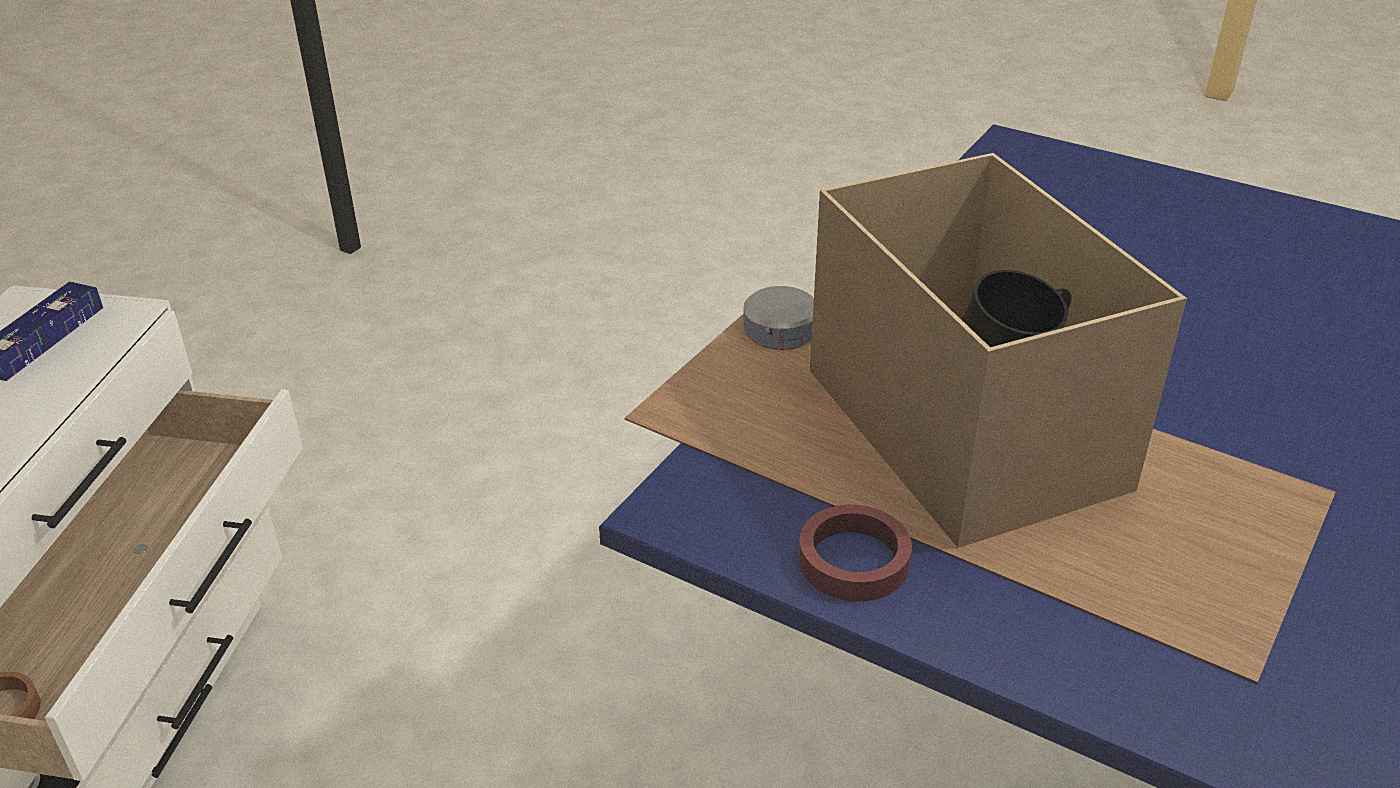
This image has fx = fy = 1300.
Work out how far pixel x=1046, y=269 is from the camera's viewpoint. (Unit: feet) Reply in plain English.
4.2 feet from the camera.
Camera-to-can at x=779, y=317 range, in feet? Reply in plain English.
Estimated at 4.7 feet.
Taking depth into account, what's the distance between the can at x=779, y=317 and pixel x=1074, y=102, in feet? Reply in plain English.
About 9.0 feet, straight-line.
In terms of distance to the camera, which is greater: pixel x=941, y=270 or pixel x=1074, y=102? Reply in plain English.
My answer is pixel x=1074, y=102.
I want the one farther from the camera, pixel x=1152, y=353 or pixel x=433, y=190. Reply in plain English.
That's pixel x=433, y=190.
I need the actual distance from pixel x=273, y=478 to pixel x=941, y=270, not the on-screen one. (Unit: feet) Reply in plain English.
About 3.4 feet.
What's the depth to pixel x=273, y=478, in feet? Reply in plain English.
Approximately 6.2 feet.
